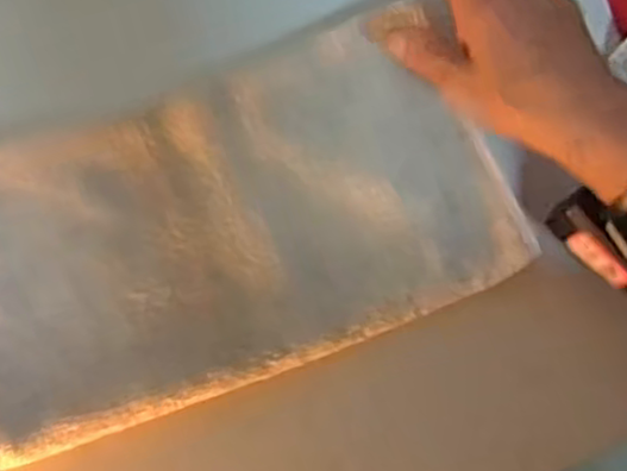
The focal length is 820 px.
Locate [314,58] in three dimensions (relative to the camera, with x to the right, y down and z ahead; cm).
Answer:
(0.0, -10.8, 50.2)

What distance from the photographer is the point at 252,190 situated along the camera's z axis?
47.8cm

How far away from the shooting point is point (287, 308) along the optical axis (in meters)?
0.461

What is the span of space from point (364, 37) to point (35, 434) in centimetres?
30.2

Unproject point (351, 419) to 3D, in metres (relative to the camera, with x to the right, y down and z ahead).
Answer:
(0.022, 0.109, 0.493)

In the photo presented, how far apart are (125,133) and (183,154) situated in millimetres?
38

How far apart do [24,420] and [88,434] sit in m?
0.035

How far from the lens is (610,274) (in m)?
0.479

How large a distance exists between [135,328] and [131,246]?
48mm

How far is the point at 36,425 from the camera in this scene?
0.433 metres

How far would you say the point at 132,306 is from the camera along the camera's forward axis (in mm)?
456

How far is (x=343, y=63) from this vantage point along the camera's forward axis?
502 mm

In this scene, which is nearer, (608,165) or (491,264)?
(608,165)

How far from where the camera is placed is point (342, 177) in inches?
19.14

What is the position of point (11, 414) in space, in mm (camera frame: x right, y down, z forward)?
(-164, 97, 432)

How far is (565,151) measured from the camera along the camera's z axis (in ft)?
1.430

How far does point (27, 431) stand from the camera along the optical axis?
1.417ft

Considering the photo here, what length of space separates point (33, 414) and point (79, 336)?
0.048 metres

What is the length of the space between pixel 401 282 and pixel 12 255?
0.222 meters
